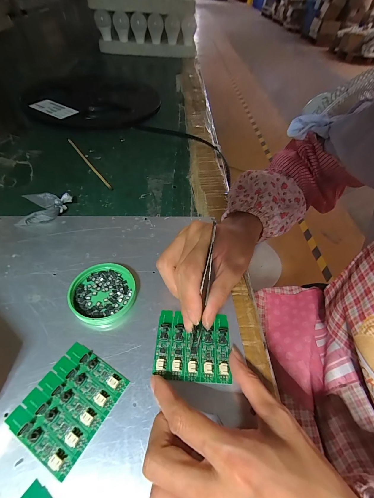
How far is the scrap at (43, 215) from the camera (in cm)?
31.3
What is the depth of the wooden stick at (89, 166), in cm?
40.2
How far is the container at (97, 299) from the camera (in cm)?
23.3
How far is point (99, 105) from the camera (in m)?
0.56
